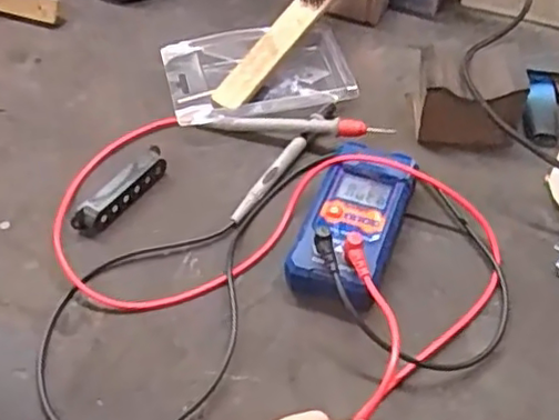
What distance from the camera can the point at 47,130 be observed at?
0.533m

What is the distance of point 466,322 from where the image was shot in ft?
1.355

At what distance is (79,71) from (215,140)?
14.1 cm

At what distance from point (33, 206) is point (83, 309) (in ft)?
0.314

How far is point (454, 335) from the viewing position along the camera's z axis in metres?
0.406

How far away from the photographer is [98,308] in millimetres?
431

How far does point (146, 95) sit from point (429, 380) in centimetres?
30.5

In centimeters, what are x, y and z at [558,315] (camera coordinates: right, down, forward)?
(17.1, 6.4, 42.0)

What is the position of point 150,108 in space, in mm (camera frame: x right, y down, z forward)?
(-96, -77, 537)

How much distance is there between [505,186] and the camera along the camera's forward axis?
0.484m

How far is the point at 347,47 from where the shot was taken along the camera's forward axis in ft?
1.911

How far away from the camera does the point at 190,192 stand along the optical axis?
1.607 ft

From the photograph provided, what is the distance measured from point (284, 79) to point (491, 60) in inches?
6.36

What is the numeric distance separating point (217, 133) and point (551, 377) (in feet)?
0.927

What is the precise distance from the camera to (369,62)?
0.572 meters

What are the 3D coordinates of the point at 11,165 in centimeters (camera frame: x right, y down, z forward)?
(-18.9, -3.2, 51.4)

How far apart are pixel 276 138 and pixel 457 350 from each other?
0.665ft

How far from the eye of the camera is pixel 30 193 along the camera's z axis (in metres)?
0.493
